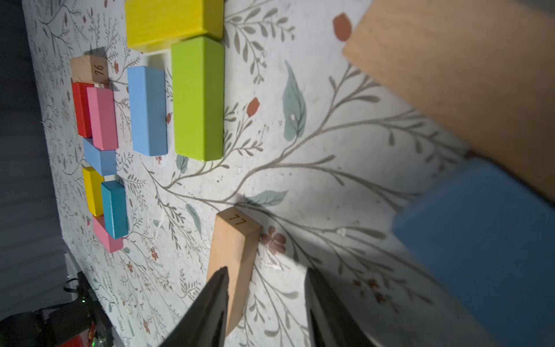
Question: Which vertical direction in the image is the yellow rectangular wooden block near column 162, row 22 from the blue block near column 145, row 78? Answer up or down.
Answer: up

Question: Is the blue block near column 145, row 78 too wide for fingers limited to a 50 mm opening? (yes/no)
Answer: no

Question: For grasp planning: is the width of the pink block near column 101, row 97 more than 10 mm? (yes/no)
Answer: yes

Question: Is the pink block near column 101, row 97 positioned nearer to the camera than the yellow rectangular wooden block near column 162, row 22, or farther away from it? Answer with closer or farther.
Answer: farther

